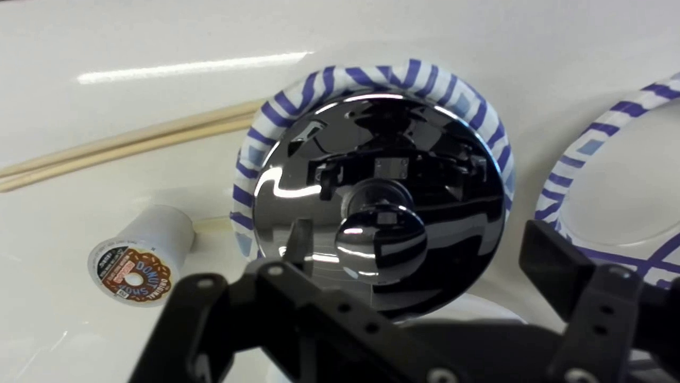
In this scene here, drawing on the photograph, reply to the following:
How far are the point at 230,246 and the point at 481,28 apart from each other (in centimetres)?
20.0

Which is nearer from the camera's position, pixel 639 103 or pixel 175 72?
pixel 639 103

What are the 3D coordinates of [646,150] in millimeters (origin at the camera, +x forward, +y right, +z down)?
(229, 178, -25)

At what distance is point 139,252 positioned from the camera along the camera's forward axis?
209 millimetres

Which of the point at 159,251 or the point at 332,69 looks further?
the point at 159,251

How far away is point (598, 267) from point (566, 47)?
135mm

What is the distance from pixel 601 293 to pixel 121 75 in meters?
0.234

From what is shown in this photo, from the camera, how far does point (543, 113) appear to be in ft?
0.721

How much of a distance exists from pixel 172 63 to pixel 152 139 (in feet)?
0.153

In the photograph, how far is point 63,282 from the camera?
27.9cm

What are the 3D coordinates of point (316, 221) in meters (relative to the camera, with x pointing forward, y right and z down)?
(0.196, -0.013, 0.014)

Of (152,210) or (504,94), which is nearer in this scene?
(504,94)

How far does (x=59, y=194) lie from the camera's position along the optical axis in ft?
0.805

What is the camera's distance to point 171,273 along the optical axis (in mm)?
217

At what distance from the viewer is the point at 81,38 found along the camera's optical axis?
202 millimetres

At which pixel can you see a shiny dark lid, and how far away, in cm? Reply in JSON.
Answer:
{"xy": [456, 176], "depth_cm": 19.0}

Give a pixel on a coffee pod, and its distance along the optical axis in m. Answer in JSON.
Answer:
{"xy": [141, 261], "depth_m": 0.210}

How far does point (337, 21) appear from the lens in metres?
0.198

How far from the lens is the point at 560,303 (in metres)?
0.132

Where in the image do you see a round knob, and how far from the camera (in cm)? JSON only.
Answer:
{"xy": [380, 245], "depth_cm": 17.9}
